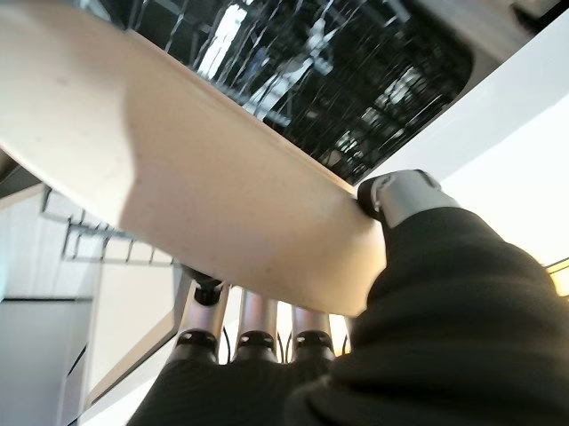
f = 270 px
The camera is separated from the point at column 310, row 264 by 0.088 metres.
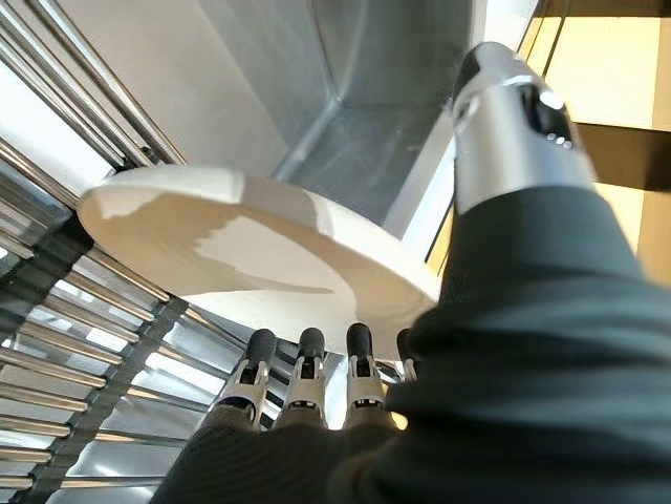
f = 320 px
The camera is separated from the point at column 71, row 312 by 0.188 metres.
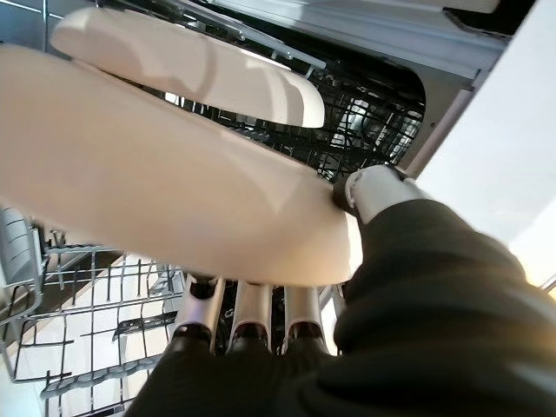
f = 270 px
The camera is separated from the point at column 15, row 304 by 0.318 metres.
